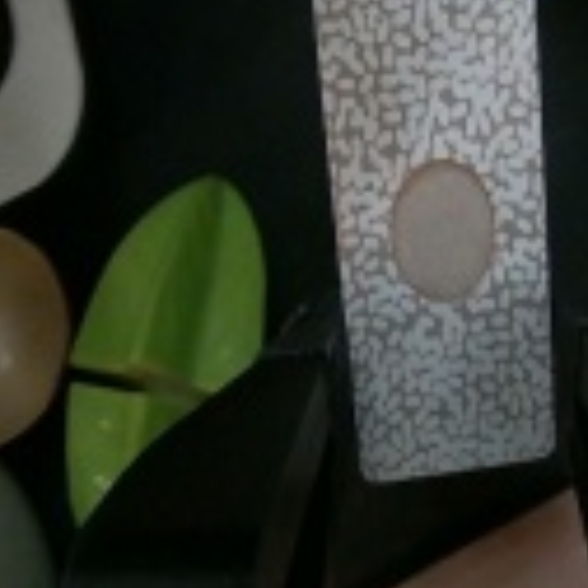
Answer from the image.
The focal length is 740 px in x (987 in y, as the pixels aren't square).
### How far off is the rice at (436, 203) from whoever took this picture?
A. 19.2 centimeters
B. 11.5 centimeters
B. 11.5 centimeters

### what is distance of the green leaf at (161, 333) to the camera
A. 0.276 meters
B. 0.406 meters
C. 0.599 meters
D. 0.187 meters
D. 0.187 meters

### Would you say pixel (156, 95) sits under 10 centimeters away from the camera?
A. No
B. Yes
A. No

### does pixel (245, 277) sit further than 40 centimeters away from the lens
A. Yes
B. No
B. No

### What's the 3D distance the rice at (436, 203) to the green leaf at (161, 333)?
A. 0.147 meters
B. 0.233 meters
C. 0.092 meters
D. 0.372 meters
C. 0.092 meters

